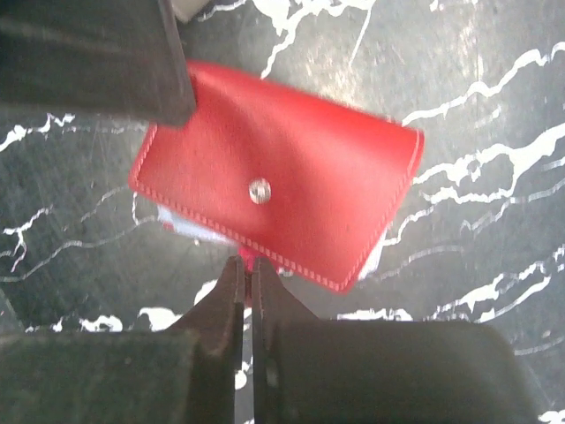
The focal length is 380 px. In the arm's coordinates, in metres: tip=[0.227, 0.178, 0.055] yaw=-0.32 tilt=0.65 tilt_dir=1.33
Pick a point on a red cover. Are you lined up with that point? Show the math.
Red cover: at (334, 156)
Going straight down, the gripper lands at: (256, 235)
Offset right in the picture ~ 0.032 m
Offset up in the picture ~ 0.041 m
Picture right, in the arm's axes = (cos(yaw), sin(yaw)) = (cos(-0.32), sin(-0.32)) = (0.949, -0.315)
Picture up, in the arm's axes = (-sin(yaw), cos(yaw)) = (0.315, 0.949)
Move = offset right * picture right + offset up * picture up = 0.032 * (0.949, -0.315) + 0.041 * (0.315, 0.949) = (0.043, 0.029) m
New position = tip + move = (0.227, 0.178) + (0.043, 0.029) = (0.270, 0.207) m
Length of the move = sqrt(0.043**2 + 0.029**2) = 0.052 m
Lined up (within 0.02 m)? 0.052 >= 0.02, so no
